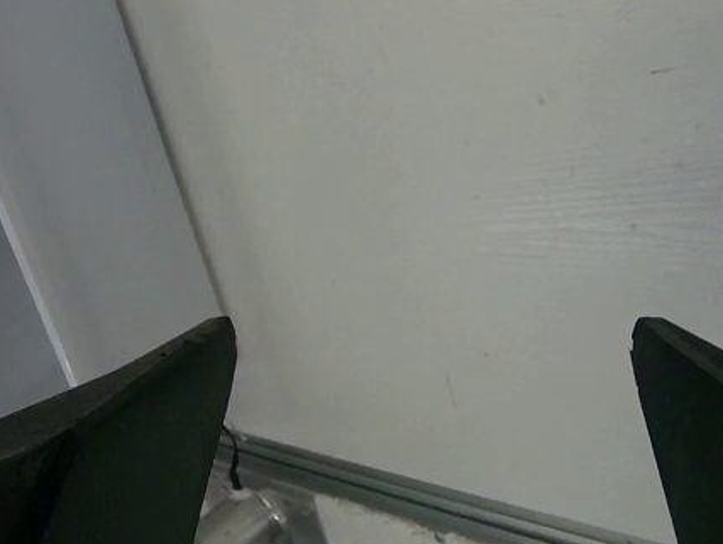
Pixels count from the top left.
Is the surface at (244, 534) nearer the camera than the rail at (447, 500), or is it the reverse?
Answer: That would be the rail at (447, 500).
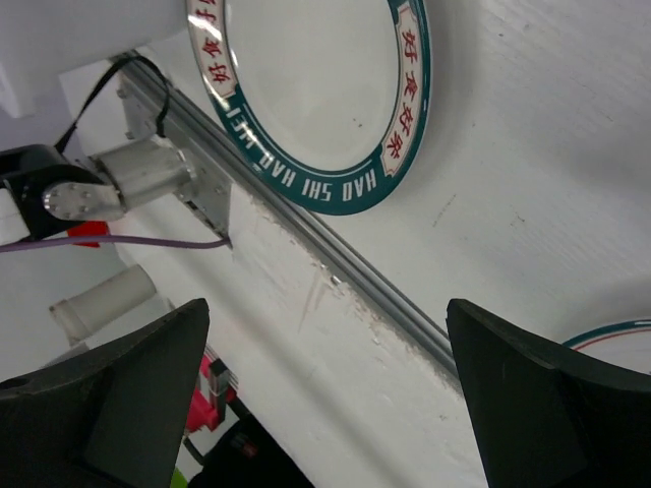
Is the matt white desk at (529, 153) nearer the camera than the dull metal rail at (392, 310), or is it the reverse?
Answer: That would be the matt white desk.
